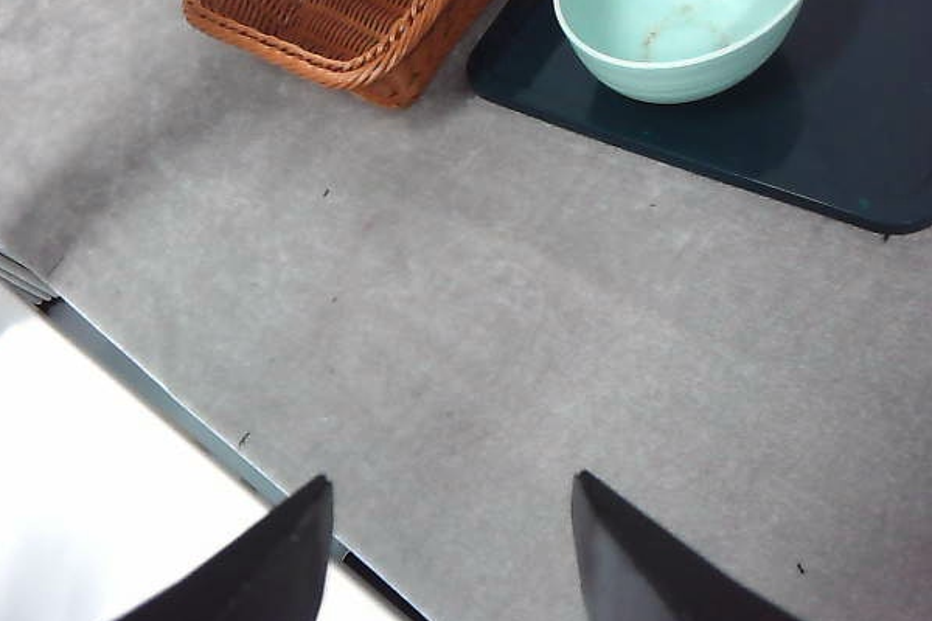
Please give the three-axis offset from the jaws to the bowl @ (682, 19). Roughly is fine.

13 cm to the right, 9 cm up and 32 cm forward in the hand's frame.

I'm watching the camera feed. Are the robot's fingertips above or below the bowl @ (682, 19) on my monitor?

In the picture, the robot's fingertips are below the bowl @ (682, 19).

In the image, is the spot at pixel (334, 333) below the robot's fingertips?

No.

